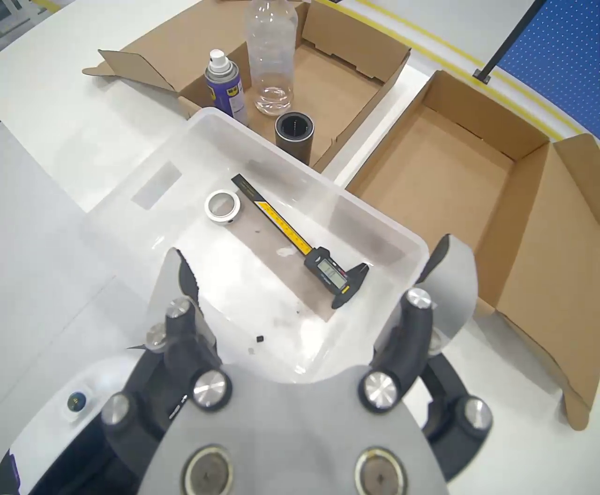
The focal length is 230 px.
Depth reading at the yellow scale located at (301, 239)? about 30.4 centimetres
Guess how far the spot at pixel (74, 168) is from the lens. about 32.6 centimetres
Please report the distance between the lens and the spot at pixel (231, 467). about 4.5 centimetres
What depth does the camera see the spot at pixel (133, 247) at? about 28.0 centimetres
